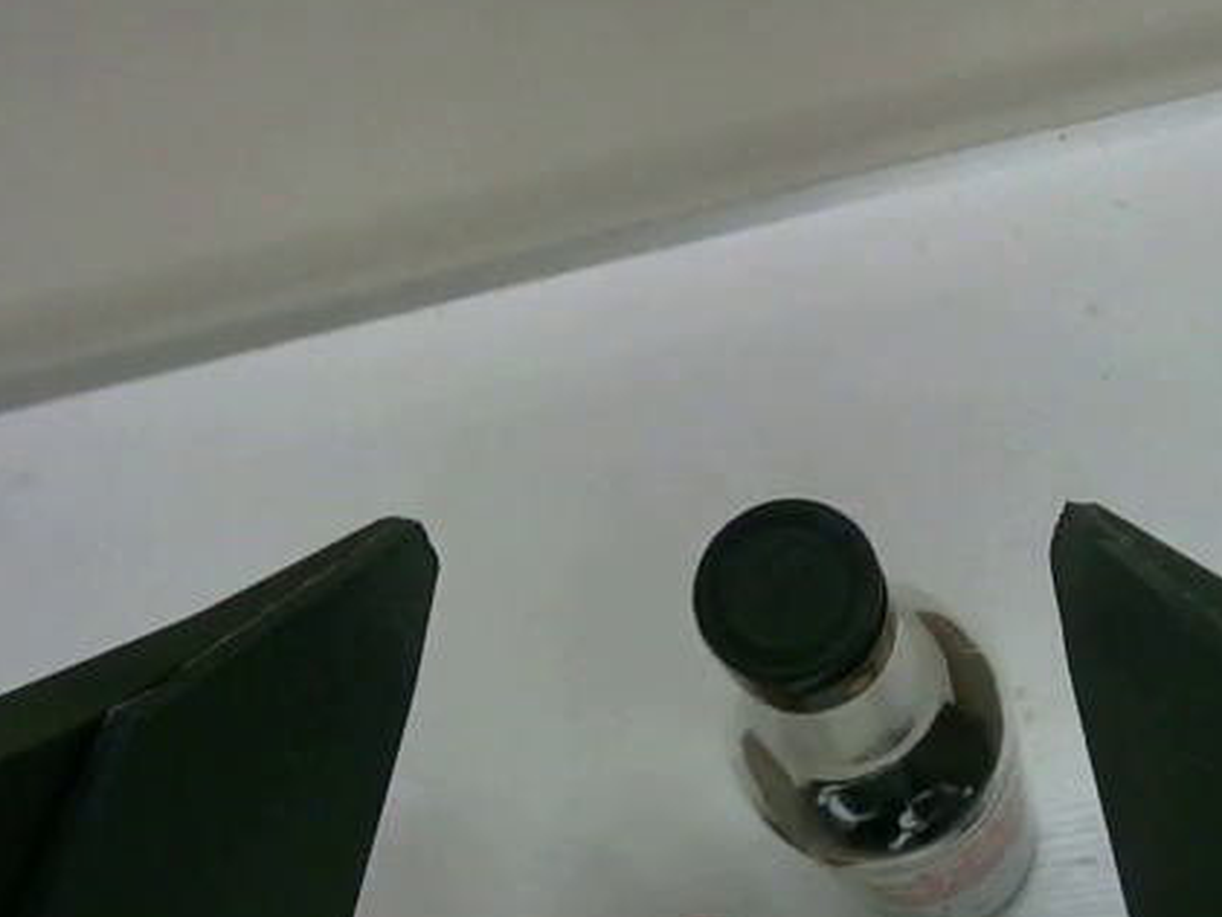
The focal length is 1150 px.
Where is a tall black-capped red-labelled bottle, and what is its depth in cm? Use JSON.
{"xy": [872, 726], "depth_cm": 21.3}
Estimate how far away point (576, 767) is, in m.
0.429
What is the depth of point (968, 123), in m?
0.539
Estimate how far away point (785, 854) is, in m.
0.398
